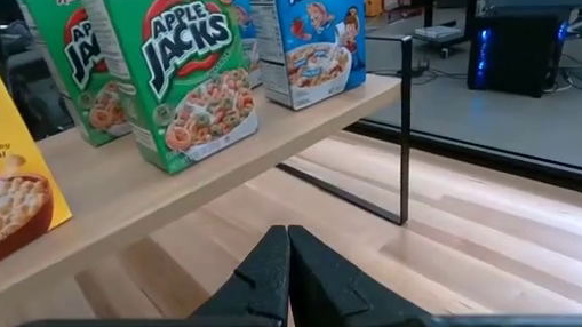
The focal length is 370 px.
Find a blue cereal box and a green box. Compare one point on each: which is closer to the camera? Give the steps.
Blue cereal box: at (308, 2), depth ~ 25.7 cm
Green box: at (162, 14), depth ~ 20.1 cm
Compare the depths: 20.1 < 25.7
Closer to the camera: green box
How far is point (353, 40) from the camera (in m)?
0.29
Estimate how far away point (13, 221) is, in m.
0.19
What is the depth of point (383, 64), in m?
3.46
